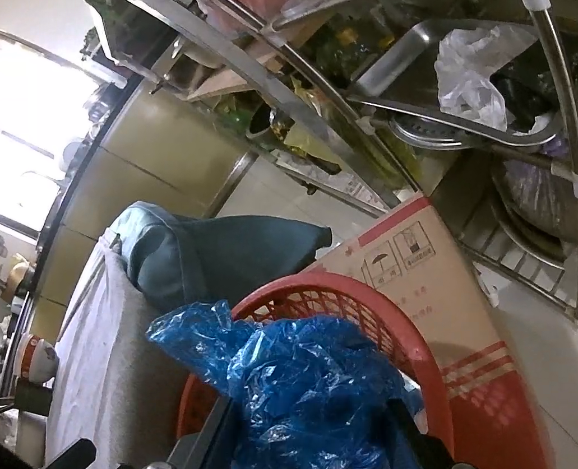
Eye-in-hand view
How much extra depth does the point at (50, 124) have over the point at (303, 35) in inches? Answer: 53.9 inches
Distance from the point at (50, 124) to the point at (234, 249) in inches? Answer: 83.1 inches
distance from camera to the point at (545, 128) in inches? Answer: 8.6 inches
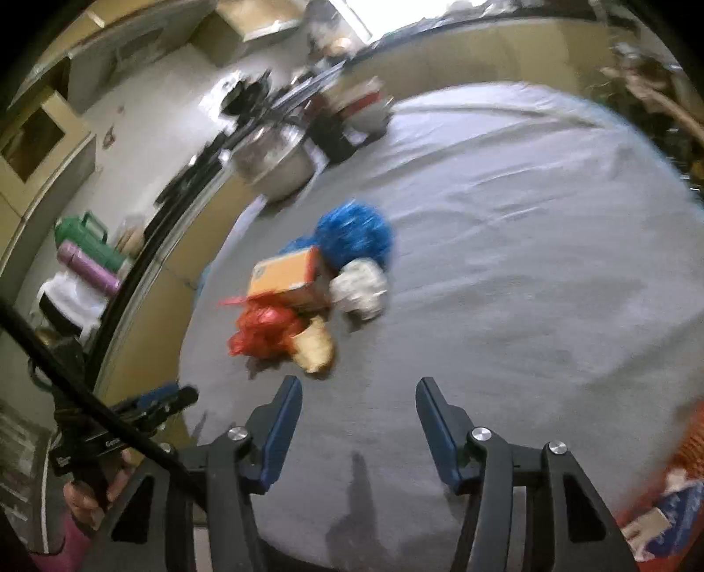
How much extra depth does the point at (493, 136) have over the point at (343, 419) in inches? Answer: 3.3 inches
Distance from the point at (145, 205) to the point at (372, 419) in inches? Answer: 51.4 inches
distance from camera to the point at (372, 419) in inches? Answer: 7.4 inches
